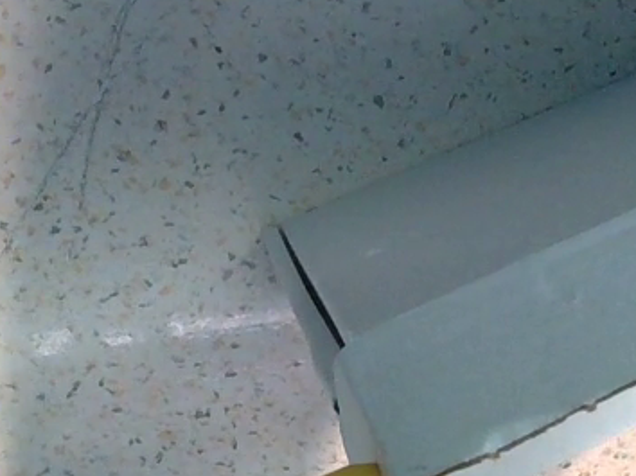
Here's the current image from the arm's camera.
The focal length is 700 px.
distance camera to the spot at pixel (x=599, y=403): 9.0 centimetres.
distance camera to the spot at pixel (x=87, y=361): 23.3 centimetres.
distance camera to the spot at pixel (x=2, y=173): 20.9 centimetres.
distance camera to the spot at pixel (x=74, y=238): 21.9 centimetres.
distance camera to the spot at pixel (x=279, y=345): 24.4 centimetres.
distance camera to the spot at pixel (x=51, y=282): 22.2 centimetres.
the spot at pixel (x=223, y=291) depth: 23.4 centimetres.
